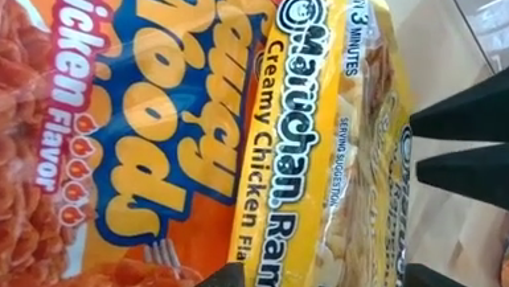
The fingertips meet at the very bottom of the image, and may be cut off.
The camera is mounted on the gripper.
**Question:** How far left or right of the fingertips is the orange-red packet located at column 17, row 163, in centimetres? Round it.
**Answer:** left 6 cm

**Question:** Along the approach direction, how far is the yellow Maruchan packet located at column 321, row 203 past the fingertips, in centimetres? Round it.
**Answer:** 1 cm

